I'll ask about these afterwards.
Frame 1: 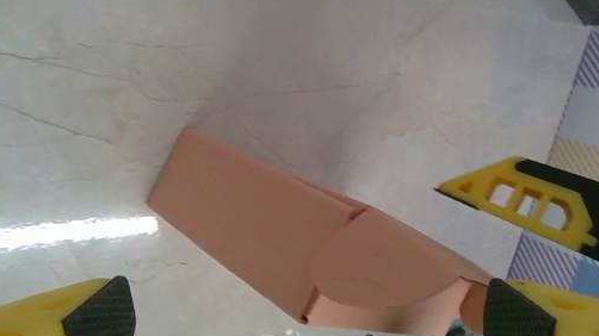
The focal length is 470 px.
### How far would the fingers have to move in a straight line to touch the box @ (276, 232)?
0.081 metres

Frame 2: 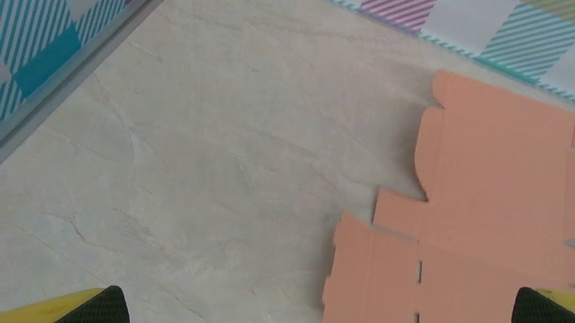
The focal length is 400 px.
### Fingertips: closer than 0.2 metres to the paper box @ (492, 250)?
nope

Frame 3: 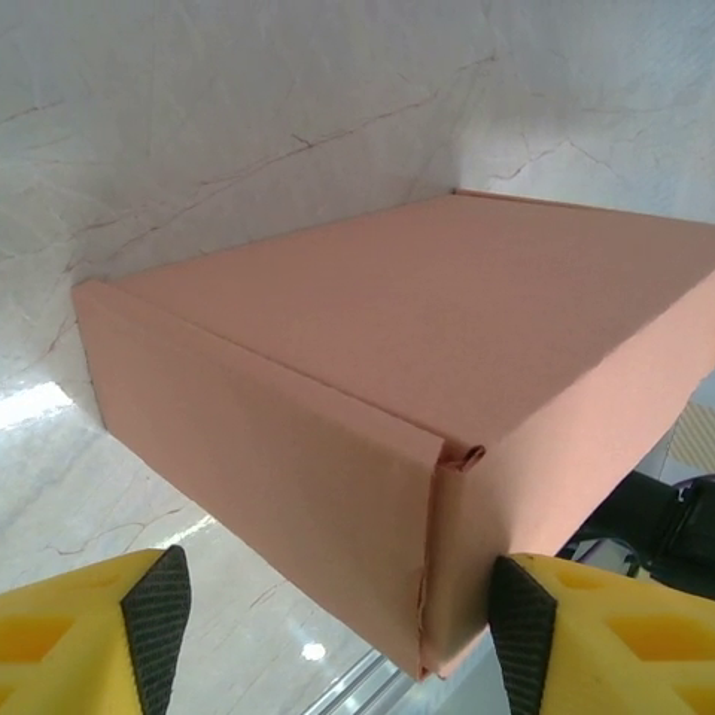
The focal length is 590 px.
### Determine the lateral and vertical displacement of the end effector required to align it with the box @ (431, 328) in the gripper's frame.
0.017 metres to the right, 0.031 metres up

